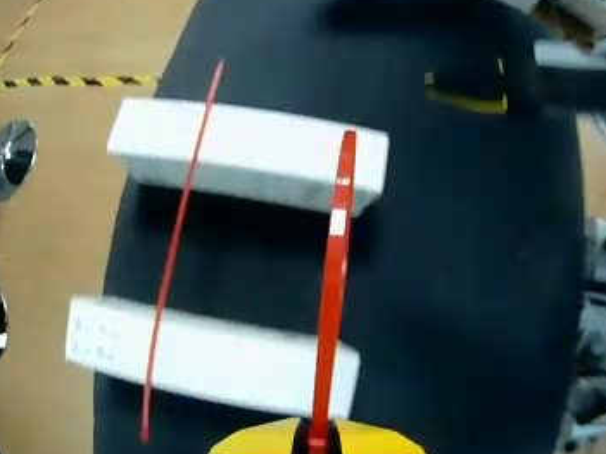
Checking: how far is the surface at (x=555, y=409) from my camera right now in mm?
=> 415
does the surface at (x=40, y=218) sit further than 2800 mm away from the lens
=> no
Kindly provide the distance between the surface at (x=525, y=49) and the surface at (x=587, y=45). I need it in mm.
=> 1931
